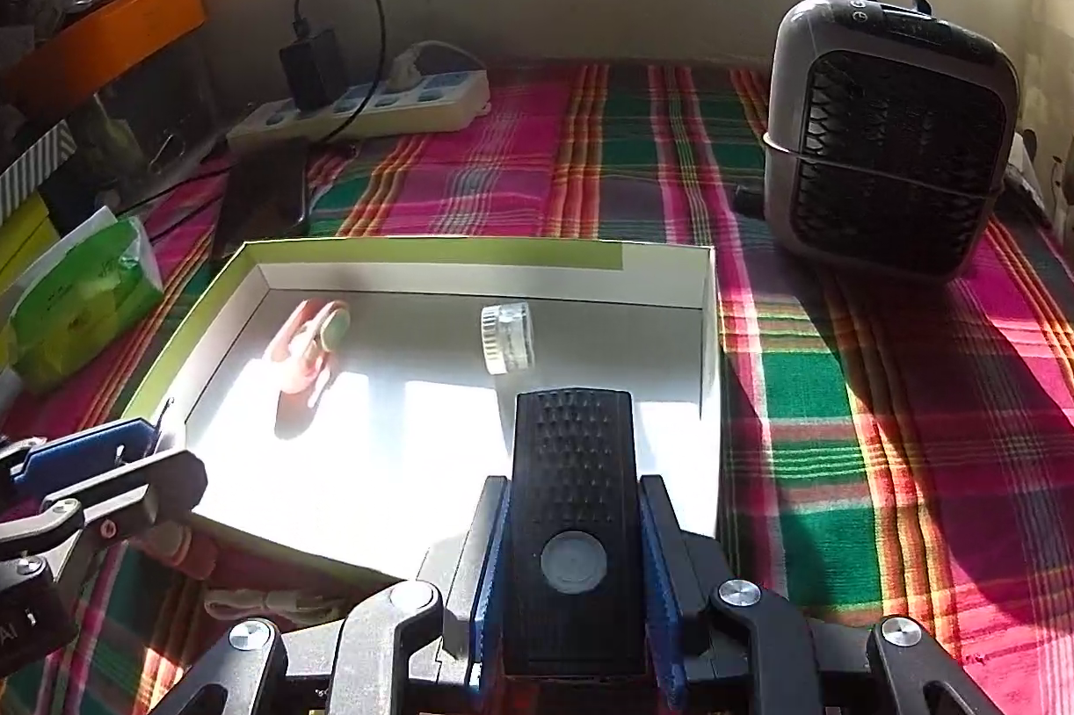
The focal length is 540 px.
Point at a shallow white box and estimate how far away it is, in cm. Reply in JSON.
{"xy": [373, 473], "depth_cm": 19.5}
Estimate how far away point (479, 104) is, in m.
0.406
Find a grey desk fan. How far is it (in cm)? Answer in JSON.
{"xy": [890, 112], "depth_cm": 17.9}
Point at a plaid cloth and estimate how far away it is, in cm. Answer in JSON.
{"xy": [959, 458], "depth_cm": 17.5}
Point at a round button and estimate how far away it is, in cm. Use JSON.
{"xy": [573, 557], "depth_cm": 10.2}
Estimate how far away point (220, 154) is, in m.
0.450
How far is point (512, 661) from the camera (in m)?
0.093
